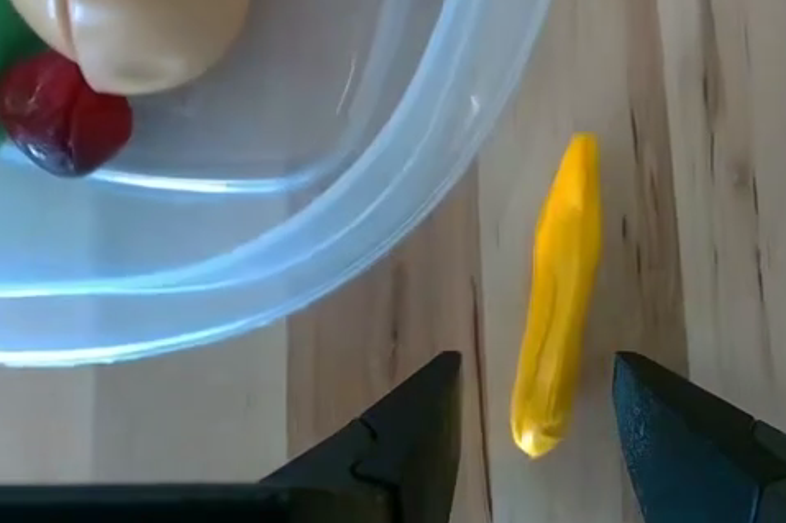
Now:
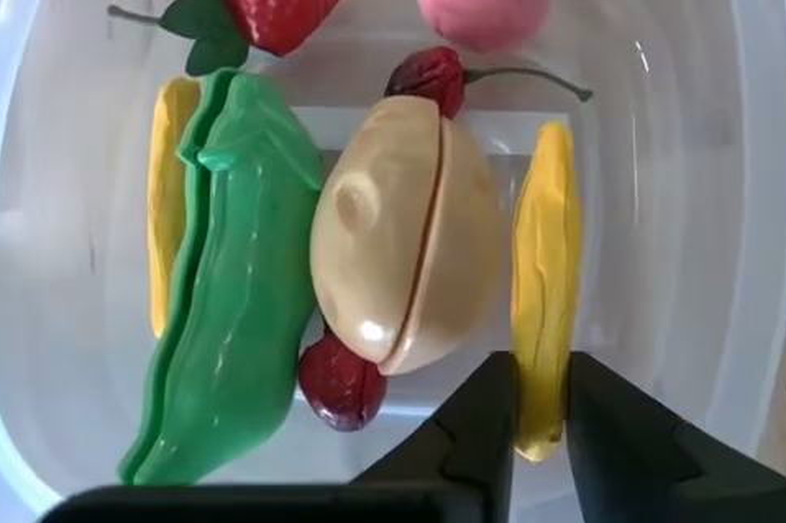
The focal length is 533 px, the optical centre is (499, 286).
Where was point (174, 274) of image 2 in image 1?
out of view
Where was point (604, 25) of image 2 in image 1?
out of view
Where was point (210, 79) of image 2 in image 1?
out of view
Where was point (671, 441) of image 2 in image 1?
on the gripper
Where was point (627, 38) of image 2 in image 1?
out of view
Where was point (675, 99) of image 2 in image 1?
out of view
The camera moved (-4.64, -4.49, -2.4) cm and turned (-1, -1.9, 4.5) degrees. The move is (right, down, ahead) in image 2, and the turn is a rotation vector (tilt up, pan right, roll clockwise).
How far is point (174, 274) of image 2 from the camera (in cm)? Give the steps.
In image 1: out of view, so can't triangulate
Depth ≈ 10.7 cm
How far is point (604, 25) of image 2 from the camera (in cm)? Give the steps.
In image 1: out of view, so can't triangulate
Depth ≈ 14.9 cm
